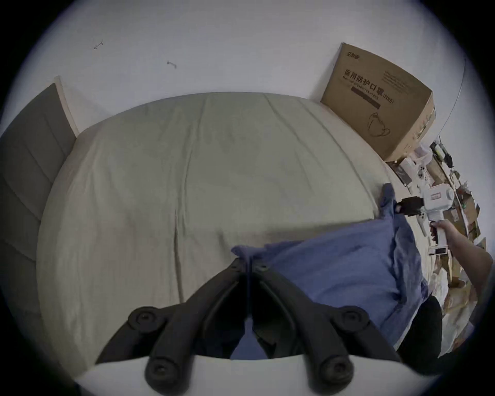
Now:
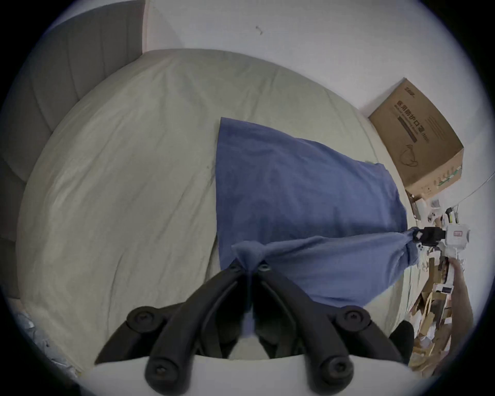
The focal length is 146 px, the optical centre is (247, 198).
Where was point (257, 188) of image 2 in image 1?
hidden
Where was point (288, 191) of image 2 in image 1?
hidden
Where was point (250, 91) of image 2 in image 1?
[172, 160]
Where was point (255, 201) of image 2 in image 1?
hidden
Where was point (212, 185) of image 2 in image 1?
hidden
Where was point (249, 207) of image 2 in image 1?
hidden
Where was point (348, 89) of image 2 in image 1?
[288, 81]
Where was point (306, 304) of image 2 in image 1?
on the gripper
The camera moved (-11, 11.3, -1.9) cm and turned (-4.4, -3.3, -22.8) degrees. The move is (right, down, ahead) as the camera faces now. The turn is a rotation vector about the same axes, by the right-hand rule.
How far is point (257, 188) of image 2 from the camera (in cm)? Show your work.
Same point in image 1: hidden, so can't triangulate
Depth ≈ 19.9 cm
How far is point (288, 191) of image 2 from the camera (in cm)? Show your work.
Same point in image 1: hidden, so can't triangulate
Depth ≈ 21.0 cm
